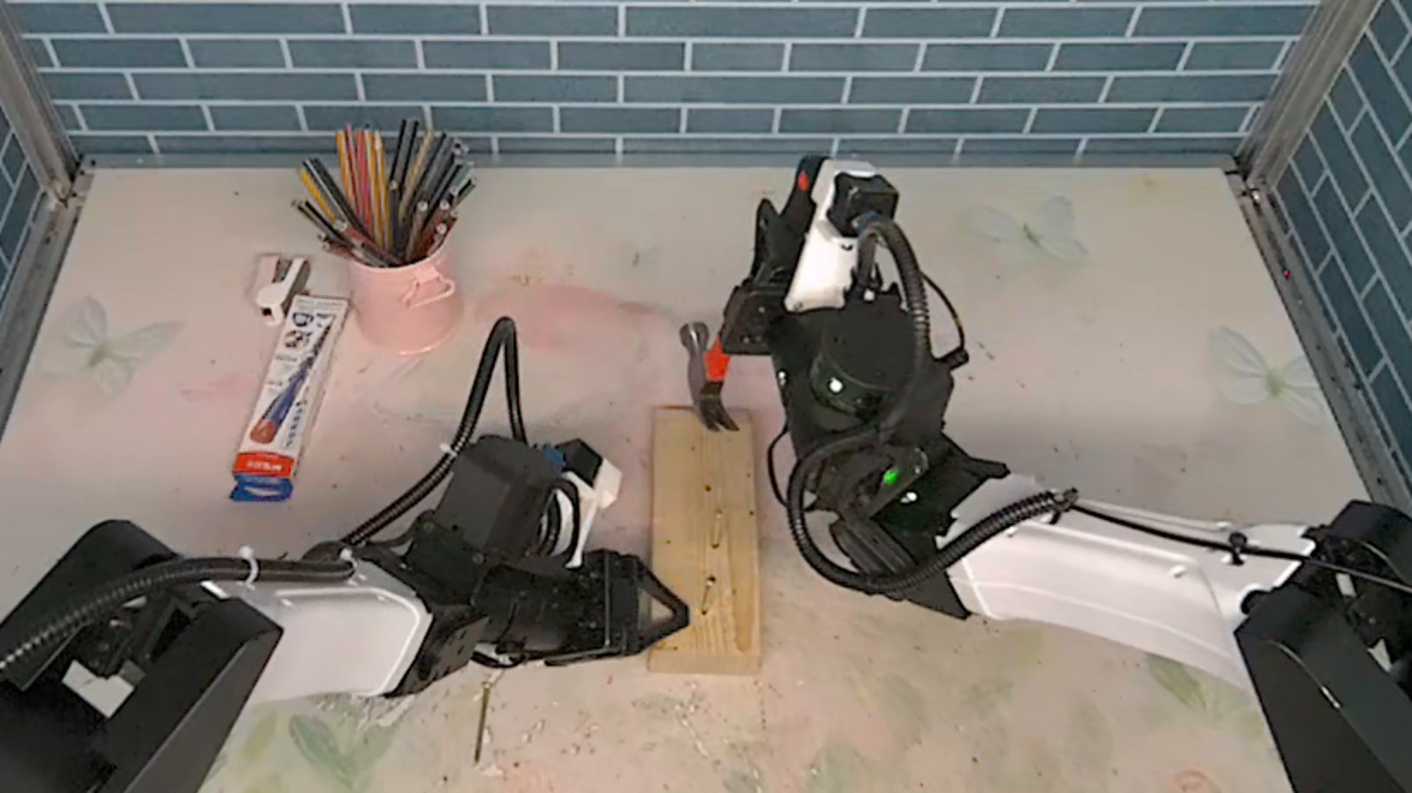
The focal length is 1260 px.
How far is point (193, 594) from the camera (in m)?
0.530
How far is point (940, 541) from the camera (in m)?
0.647
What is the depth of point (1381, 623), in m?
0.530
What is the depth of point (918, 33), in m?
1.152
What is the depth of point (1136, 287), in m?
1.154
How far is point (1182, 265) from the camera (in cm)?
117.3
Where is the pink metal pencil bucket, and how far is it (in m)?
(402, 309), 1.032 m
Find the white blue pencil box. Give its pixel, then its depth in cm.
(270, 450), 100.9 cm
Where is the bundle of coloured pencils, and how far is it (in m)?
(373, 198), 1.044 m
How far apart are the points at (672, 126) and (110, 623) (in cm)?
81.1
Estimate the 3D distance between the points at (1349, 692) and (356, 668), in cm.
43.6
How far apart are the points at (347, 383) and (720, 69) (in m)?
0.448
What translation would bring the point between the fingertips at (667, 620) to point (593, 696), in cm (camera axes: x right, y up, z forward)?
-5.3, -5.4, -0.1
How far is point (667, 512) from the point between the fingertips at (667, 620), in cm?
8.5
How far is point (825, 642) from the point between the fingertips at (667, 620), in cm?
12.2
